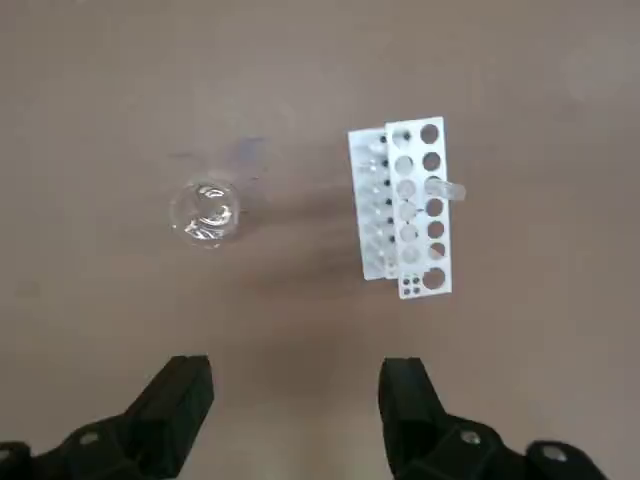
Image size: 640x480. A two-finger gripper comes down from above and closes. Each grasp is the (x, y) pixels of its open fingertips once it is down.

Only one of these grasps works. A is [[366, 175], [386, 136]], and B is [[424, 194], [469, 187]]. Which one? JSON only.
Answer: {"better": "B", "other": "finger_hits_object"}

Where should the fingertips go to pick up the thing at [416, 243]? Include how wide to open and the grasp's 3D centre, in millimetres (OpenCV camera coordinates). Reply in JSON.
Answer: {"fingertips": [[428, 209], [456, 166]], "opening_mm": 54, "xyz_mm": [128, -60, 413]}

